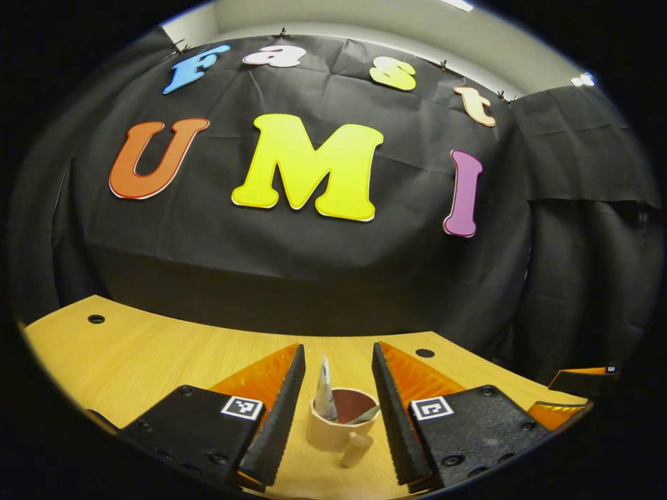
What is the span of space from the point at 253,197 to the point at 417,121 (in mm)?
588

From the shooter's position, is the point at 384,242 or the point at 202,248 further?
the point at 384,242

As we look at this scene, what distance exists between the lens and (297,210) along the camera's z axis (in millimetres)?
494

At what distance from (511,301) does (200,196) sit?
100.3cm

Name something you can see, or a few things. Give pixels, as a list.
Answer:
- wooden desk (131,354)
- toothbrush (366,415)
- white toothpaste tube (323,387)
- tan cup (339,432)

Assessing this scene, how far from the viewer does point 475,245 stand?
1.957 ft

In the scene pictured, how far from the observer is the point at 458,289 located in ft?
1.951

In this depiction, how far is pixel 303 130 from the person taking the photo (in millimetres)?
490

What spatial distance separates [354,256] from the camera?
0.529 m

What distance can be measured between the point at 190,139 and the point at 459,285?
0.896m

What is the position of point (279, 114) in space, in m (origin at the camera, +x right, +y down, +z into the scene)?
(-0.146, -0.407, 0.472)

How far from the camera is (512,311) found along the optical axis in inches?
22.82

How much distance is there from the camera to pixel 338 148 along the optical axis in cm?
51.3

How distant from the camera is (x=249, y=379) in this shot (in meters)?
0.091

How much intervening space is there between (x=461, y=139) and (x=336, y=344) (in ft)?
2.771

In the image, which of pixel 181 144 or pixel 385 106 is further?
pixel 385 106

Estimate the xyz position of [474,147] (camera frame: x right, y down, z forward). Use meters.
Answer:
(0.502, -0.424, 0.600)
